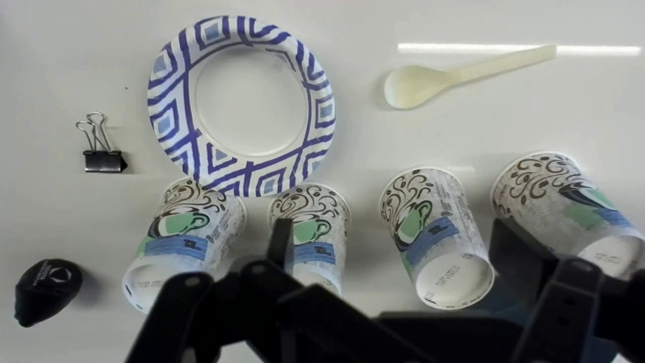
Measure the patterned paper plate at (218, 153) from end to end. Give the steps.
Actual size ≈ 14.8 cm
Edges: (150, 76), (332, 136)
Size in the image = sqrt((332 - 150)^2 + (136 - 76)^2) = 192 px
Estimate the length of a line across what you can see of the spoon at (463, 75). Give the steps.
Actual size ≈ 14.2 cm
Edges: (384, 91), (552, 58)
Size in the image = sqrt((552 - 384)^2 + (91 - 58)^2) = 171 px
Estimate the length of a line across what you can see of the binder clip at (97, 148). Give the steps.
Actual size ≈ 5.0 cm
Edges: (86, 121), (108, 172)
Size in the image = sqrt((108 - 86)^2 + (172 - 121)^2) = 56 px
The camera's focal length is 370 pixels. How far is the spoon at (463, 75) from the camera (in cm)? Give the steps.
Distance from the camera = focal length * actual size / size in the image = 370 * 14.2 / 171 = 30.7 cm
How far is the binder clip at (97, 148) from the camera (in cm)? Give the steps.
Distance from the camera = focal length * actual size / size in the image = 370 * 5.0 / 56 = 33.0 cm
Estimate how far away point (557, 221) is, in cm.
29.3
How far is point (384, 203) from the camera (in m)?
0.37
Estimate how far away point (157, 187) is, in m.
0.37
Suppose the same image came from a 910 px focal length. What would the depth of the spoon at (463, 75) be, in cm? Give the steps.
Distance from the camera = focal length * actual size / size in the image = 910 * 14.2 / 171 = 75.6 cm
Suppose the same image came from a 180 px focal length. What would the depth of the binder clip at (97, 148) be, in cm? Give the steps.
Distance from the camera = focal length * actual size / size in the image = 180 * 5.0 / 56 = 16.1 cm
